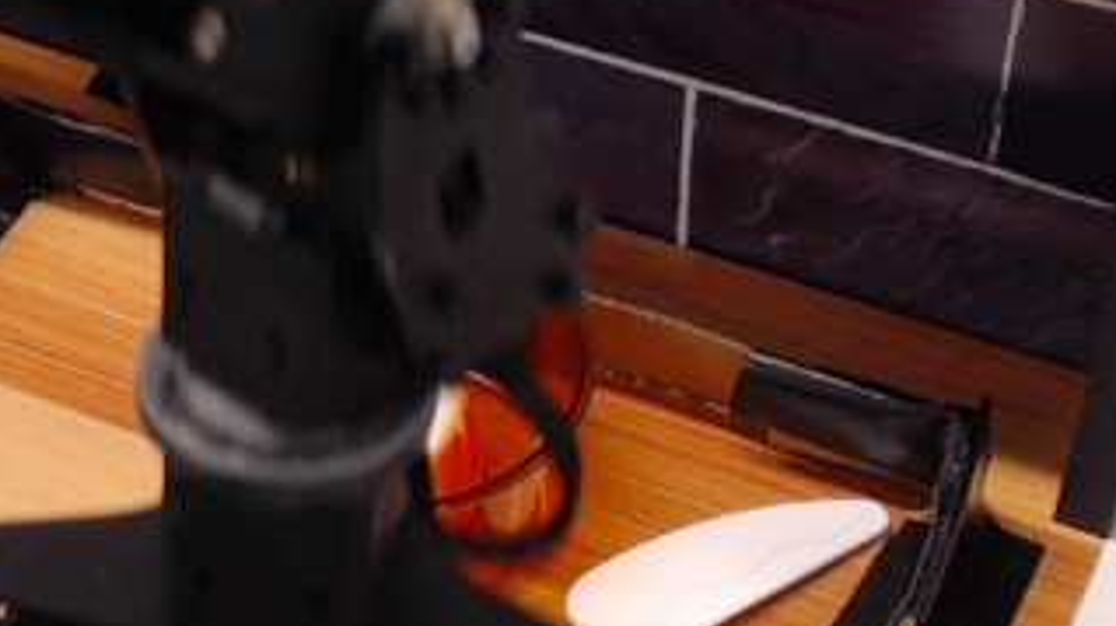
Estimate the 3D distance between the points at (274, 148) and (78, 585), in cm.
8.3
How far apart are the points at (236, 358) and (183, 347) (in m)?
0.010
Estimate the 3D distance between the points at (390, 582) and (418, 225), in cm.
8.5
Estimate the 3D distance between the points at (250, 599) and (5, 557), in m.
0.042
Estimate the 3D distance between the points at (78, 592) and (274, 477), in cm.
5.5
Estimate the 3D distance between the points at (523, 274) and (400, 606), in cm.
6.4
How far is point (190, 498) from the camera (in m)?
0.283
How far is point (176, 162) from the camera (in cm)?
25.7
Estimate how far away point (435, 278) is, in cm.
25.4
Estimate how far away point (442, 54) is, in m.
0.231
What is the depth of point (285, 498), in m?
0.269
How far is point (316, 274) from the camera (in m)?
0.250
